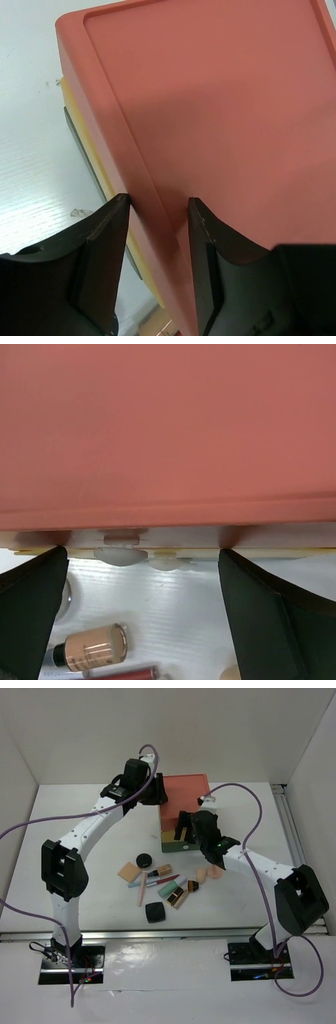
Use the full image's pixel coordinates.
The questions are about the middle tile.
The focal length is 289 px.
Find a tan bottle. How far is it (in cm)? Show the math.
Pixel: (91, 646)
Edges: (49, 659), (126, 641)
Size in the image = √((126 − 49)² + (659 − 641)²) = 79 px
Physical size ≈ 7.9 cm
Distance from the camera = focal length × physical size / size in the image = 289 × 7.9 / 79 = 28.9 cm
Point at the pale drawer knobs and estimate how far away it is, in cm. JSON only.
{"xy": [121, 555], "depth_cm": 15.0}
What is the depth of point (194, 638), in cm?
27.4
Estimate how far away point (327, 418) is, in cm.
8.1
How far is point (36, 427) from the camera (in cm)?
10.0
